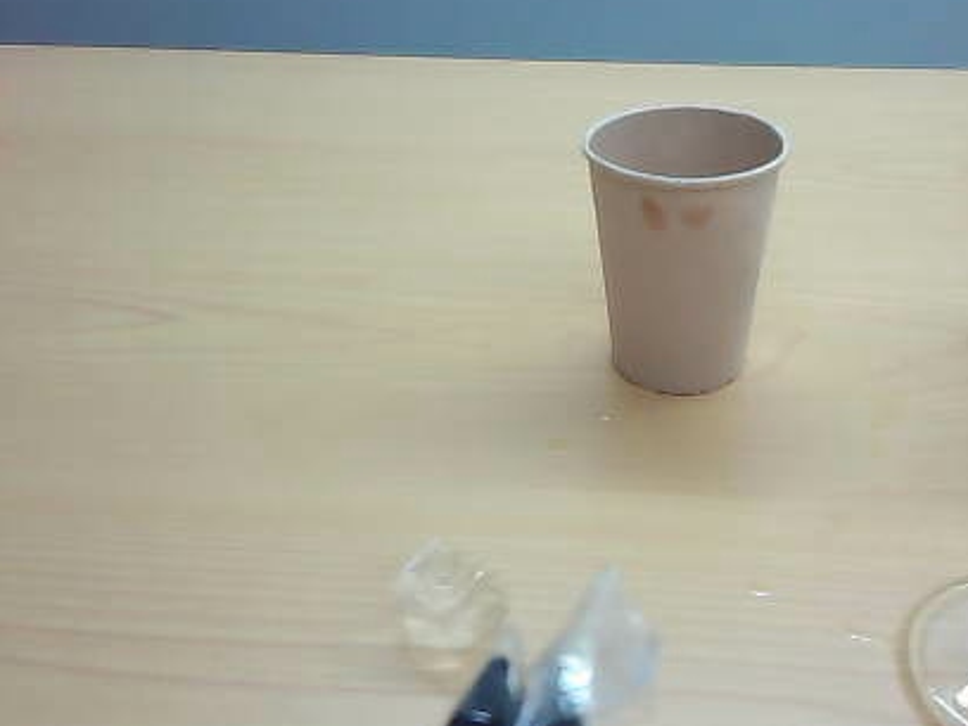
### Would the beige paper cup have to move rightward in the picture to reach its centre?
No

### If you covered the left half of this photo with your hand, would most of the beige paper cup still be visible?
Yes

